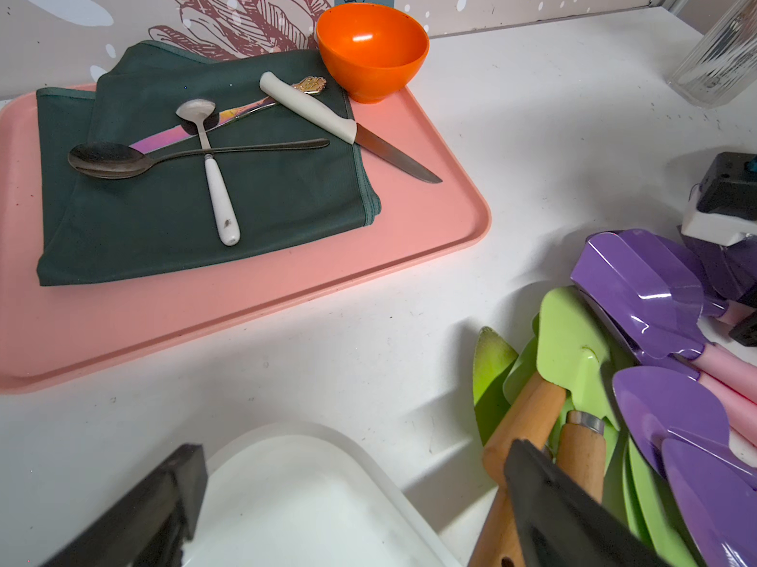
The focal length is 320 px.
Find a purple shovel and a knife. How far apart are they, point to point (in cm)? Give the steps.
Purple shovel: at (613, 274), depth ≈ 24.9 cm
Knife: at (299, 102), depth ≈ 31.6 cm
Difference across the image ≈ 29.8 cm
Depth difference = 31.6 − 24.9 = 6.7 cm
Distance = √(difference across the image² + depth difference²) = √(29.8² + 6.7²) = 30.5 cm
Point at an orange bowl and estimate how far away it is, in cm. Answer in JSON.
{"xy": [373, 42], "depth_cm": 35.3}
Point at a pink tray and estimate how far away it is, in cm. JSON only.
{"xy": [43, 336], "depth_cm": 21.0}
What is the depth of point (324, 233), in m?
0.262
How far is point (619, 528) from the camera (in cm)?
6.3
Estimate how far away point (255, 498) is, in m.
0.183
